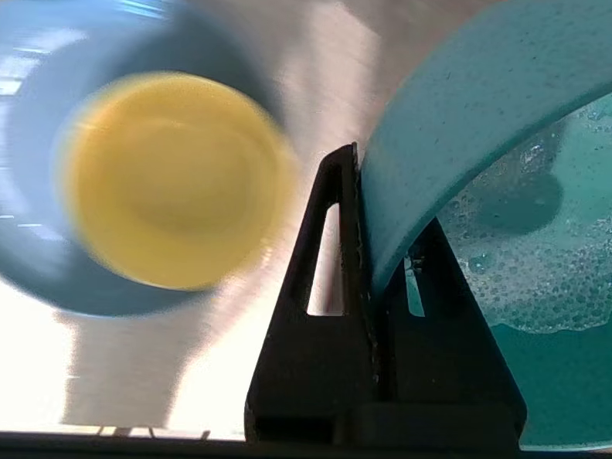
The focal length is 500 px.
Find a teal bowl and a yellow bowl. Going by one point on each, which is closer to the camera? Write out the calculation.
Teal bowl: at (589, 135), depth ≈ 14.5 cm
Yellow bowl: at (177, 160), depth ≈ 27.4 cm
Depths: 14.5 < 27.4
Answer: teal bowl
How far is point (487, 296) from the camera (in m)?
0.164
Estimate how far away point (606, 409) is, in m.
0.143
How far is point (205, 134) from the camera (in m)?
0.274
